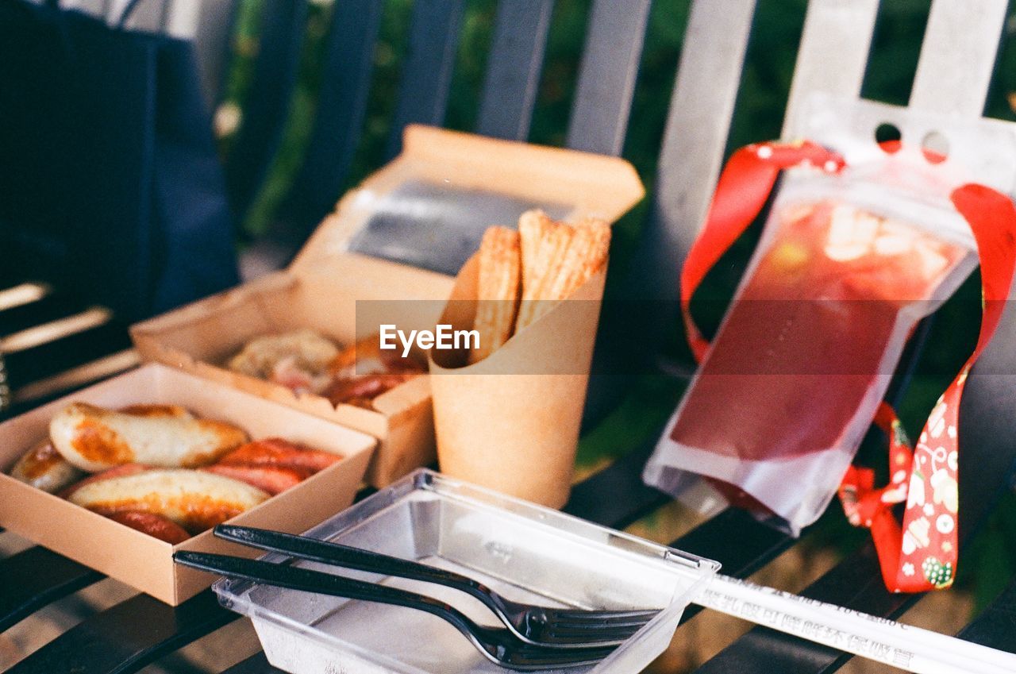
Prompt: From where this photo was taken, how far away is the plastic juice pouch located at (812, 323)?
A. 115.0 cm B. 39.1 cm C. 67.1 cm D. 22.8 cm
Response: C. 67.1 cm

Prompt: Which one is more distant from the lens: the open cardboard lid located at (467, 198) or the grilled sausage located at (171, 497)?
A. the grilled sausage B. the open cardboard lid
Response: B. the open cardboard lid

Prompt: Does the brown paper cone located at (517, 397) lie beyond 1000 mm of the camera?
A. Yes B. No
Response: B. No

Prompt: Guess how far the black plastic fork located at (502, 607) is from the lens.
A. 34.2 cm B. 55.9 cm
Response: B. 55.9 cm

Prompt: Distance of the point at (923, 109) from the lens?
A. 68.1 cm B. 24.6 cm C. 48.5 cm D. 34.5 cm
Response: A. 68.1 cm

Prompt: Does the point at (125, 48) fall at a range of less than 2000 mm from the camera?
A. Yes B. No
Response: A. Yes

